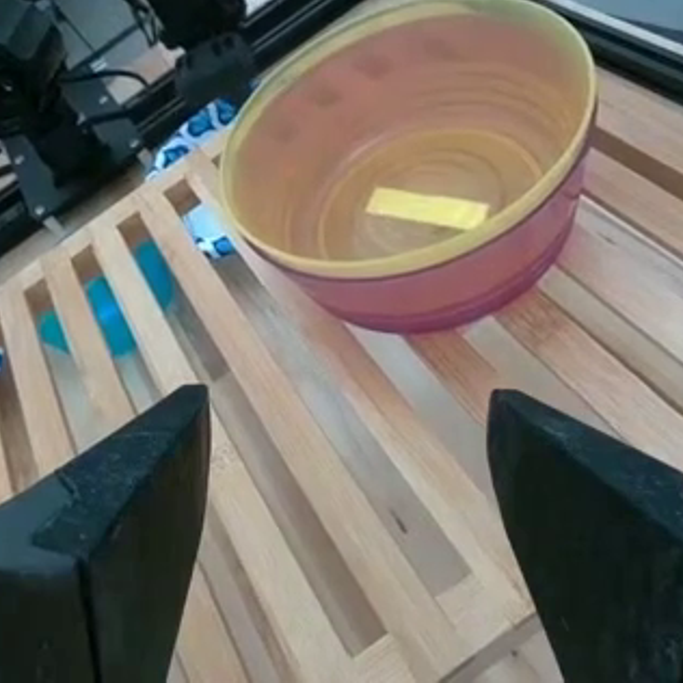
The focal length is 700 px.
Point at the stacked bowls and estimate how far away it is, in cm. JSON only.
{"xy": [418, 152], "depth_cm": 26.4}
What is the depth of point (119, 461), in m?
0.079
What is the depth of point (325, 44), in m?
0.260
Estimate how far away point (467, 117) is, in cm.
25.8
